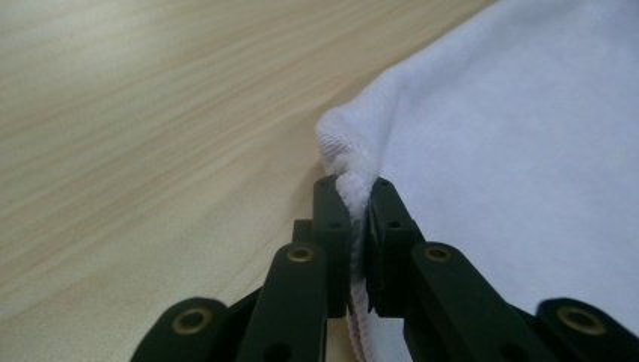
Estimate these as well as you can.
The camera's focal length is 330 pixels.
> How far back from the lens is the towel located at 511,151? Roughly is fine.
7 inches
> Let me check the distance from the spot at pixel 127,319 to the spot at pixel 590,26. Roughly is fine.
14 inches
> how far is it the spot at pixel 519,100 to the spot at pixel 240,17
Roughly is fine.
7 inches
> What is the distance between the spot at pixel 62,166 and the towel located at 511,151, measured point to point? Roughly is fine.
8 inches
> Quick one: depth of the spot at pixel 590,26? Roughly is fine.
10 inches
